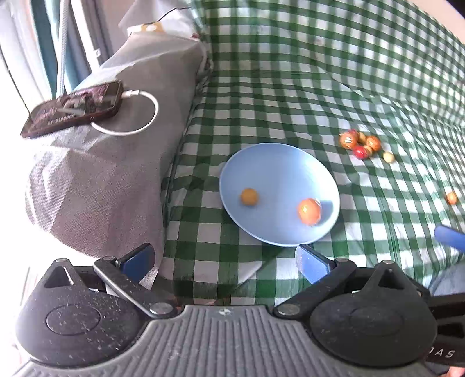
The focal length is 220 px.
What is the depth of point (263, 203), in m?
0.335
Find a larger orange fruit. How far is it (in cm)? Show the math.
Pixel: (308, 210)
Endpoints: (309, 197), (309, 226)
Span in pixels = 226 - 197 = 29 px
Actual span ≈ 4.2 cm
Depth = focal length * actual span / span in pixels = 220 * 4.2 / 29 = 31.9 cm
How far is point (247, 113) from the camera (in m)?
0.466
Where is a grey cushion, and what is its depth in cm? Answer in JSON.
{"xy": [116, 151], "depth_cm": 21.7}
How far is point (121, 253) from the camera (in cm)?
20.3
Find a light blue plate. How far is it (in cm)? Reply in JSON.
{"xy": [278, 162], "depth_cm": 37.6}
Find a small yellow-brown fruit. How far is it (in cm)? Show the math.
Pixel: (248, 196)
Endpoints: (240, 197), (259, 197)
Span in pixels = 259 - 240 = 19 px
Actual span ≈ 2.9 cm
Depth = focal length * actual span / span in pixels = 220 * 2.9 / 19 = 33.6 cm
